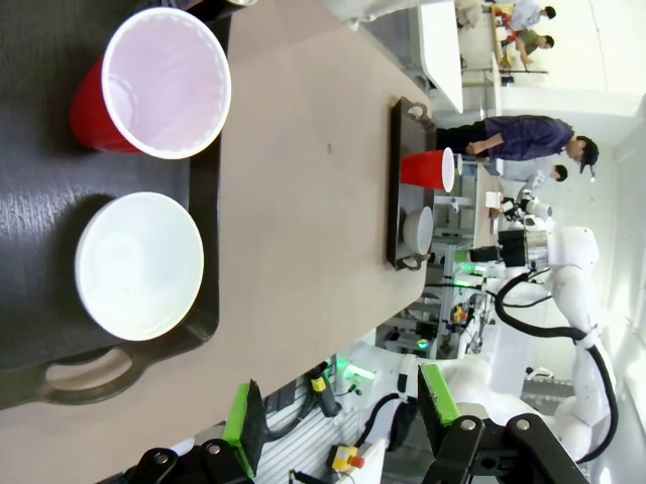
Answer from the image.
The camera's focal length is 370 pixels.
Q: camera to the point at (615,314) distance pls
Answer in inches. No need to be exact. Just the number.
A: 121
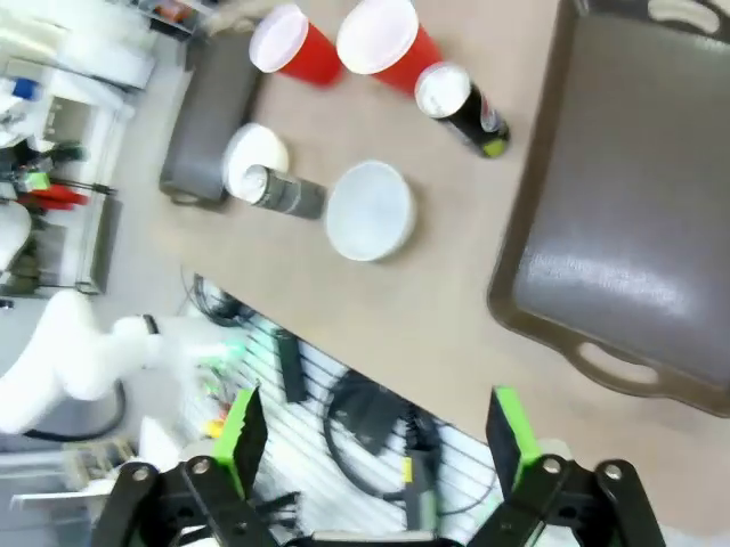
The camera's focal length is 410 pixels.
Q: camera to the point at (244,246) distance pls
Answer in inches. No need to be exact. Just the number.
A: 26
